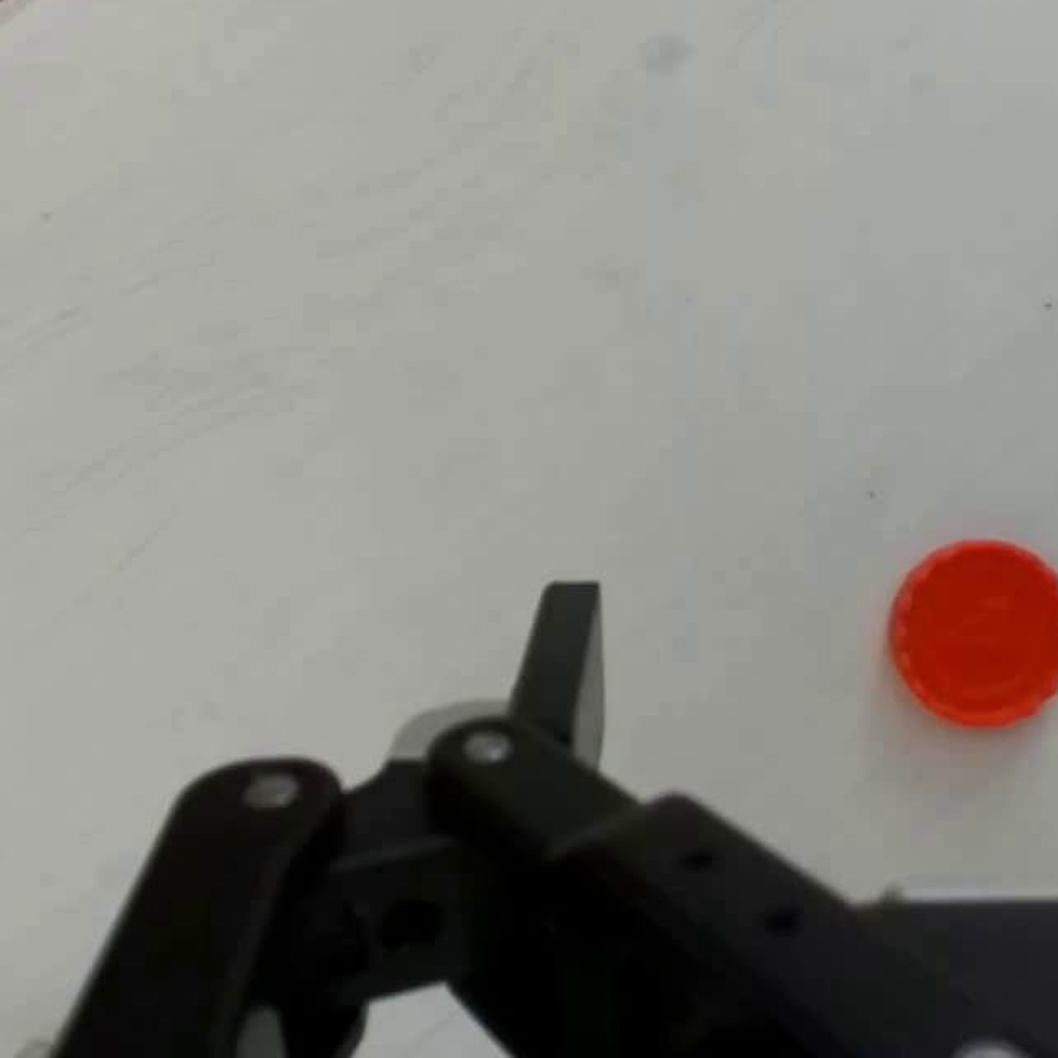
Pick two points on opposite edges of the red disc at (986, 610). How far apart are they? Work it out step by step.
Physical size ~ 3.2 cm
Endpoints: (965, 724), (999, 542)
Size in the image = sqrt((999 - 965)**2 + (724 - 542)**2) = 185 px
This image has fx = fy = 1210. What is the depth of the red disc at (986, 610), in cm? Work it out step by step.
Distance from the camera = focal length * physical size / size in the image = 1210 * 3.2 / 185 = 20.9 cm
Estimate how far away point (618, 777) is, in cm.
20.3
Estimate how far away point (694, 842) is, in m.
0.093
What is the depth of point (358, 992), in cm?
11.3
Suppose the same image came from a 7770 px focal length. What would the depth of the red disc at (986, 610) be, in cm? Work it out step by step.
Distance from the camera = focal length * physical size / size in the image = 7770 * 3.2 / 185 = 134.4 cm
